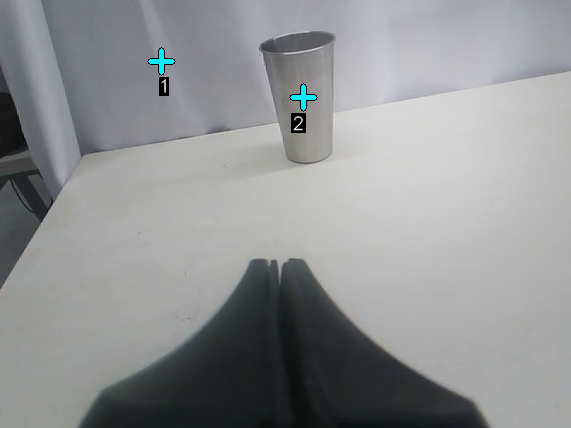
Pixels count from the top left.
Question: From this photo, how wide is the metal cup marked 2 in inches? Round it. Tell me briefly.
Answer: About 3 in.

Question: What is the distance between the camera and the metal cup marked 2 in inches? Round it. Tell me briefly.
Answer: 20 in or so.

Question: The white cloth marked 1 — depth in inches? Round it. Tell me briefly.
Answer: Roughly 24 in.

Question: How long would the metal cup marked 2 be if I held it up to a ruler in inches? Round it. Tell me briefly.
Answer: It measures roughly 6 in.

